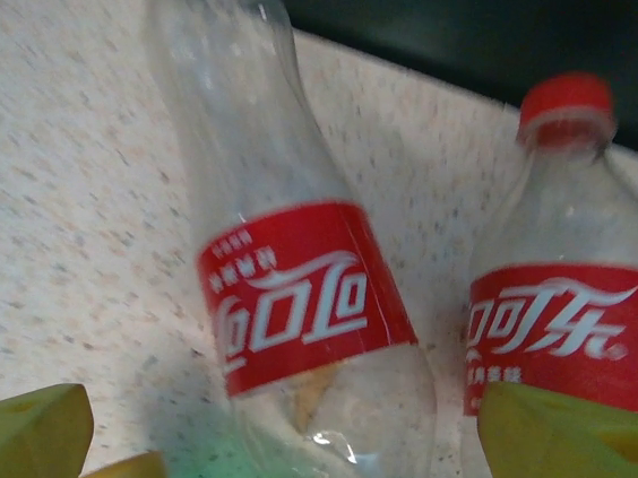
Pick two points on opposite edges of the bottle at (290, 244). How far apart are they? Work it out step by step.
True size ≈ 5.5 cm
Edge pixels: (199, 273), (367, 220)
Size in pixels = √((367 − 199)² + (273 − 220)²) = 176 px
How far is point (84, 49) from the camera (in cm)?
23.1
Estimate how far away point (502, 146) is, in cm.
20.4
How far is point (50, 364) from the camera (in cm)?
17.4
